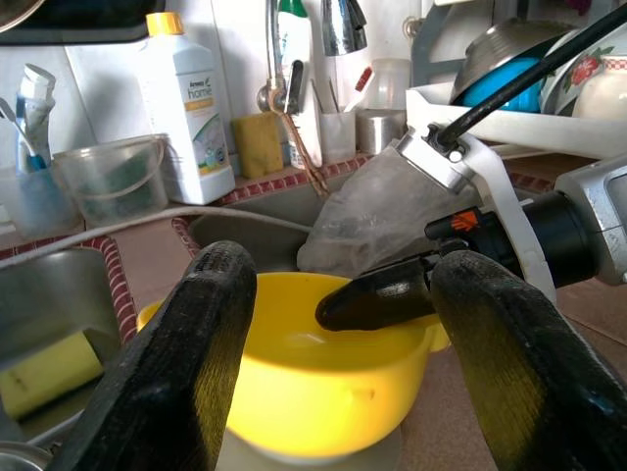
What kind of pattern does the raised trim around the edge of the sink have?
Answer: The trim has a dark red, rope-like pattern of slanted stripes.
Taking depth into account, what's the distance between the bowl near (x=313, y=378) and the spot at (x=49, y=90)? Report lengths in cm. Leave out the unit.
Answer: 44.1
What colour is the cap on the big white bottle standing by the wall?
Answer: Yellow-orange
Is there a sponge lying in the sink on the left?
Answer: Yes, a yellow sponge is lying in the left sink.
